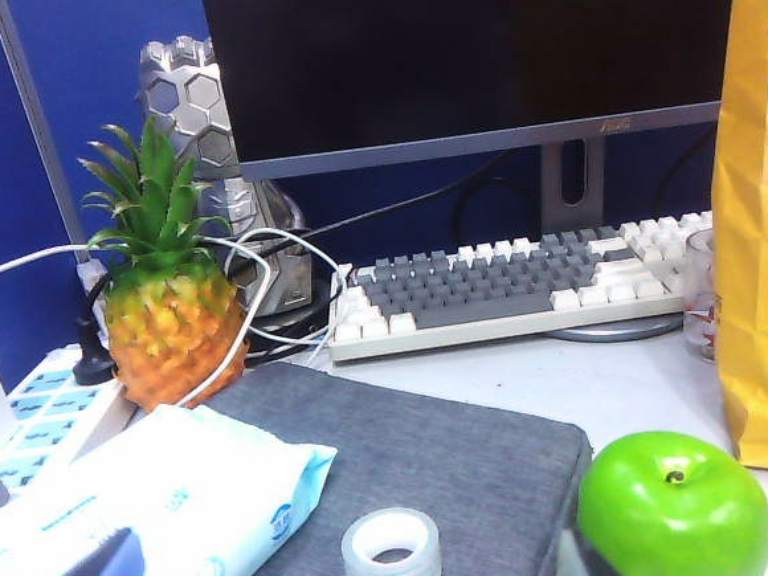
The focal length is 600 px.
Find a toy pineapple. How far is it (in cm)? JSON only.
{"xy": [171, 322], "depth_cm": 43.1}
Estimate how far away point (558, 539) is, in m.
0.303
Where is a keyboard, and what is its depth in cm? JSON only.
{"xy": [502, 286], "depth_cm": 54.2}
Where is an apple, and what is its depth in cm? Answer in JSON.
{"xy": [674, 518], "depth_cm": 24.4}
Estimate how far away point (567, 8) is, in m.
0.459
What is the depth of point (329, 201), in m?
0.640
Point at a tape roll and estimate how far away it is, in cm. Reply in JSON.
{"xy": [391, 556], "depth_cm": 29.1}
